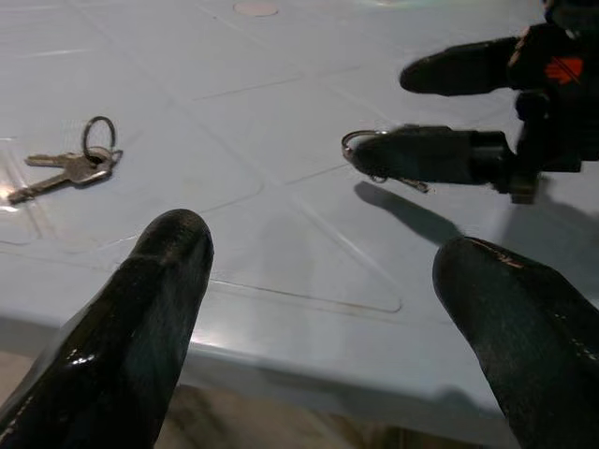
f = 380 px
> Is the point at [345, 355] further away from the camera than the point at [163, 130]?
no
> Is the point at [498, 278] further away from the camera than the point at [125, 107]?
no
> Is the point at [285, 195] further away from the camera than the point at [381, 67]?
no
